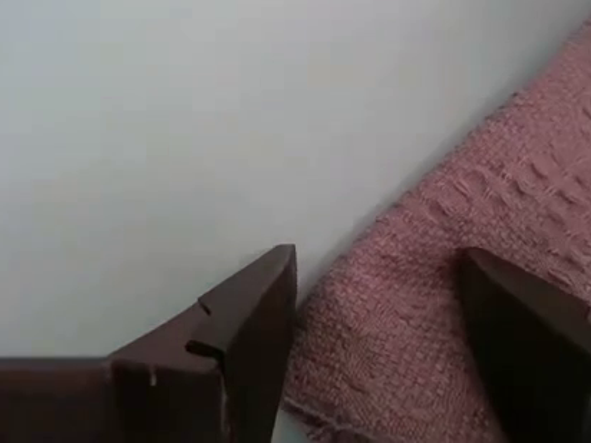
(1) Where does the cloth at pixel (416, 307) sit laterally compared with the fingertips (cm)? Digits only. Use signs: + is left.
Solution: -1.1
